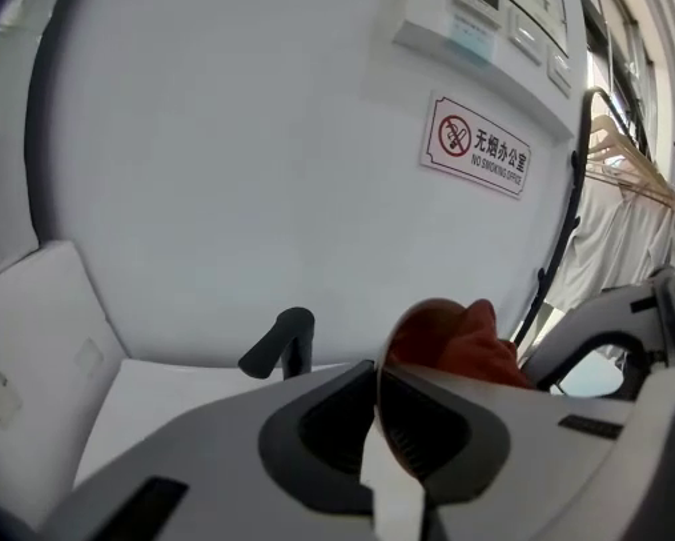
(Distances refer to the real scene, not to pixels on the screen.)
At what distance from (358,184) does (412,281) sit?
190 mm

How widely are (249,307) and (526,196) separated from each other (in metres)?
0.575

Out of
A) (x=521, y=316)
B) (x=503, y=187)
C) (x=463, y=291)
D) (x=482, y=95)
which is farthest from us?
(x=521, y=316)

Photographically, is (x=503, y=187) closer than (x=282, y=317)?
No

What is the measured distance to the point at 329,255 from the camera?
0.985ft

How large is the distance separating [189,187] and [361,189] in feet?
0.765

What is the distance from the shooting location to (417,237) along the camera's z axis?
1.006ft

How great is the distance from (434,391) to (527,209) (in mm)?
471

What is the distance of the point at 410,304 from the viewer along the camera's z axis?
0.361 metres

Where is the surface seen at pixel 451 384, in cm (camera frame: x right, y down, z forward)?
(5.2, 5.4, 7.7)

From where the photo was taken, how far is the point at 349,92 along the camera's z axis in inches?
8.25

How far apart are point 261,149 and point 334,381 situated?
0.264m

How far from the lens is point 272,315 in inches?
12.90

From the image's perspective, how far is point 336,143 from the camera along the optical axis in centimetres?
23.7

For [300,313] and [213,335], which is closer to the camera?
[300,313]

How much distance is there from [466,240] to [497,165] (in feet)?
0.499

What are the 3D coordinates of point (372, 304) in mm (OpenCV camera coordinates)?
(60, 60, 347)

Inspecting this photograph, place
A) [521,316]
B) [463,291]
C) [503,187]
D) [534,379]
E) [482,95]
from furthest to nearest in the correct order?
1. [521,316]
2. [463,291]
3. [503,187]
4. [482,95]
5. [534,379]

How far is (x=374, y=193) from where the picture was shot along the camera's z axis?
271 mm

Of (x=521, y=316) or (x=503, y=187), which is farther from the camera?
(x=521, y=316)

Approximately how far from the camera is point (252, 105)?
20.2cm

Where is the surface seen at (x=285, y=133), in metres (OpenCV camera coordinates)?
(-0.070, -0.171, 0.224)

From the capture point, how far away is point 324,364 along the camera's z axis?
38.8 cm
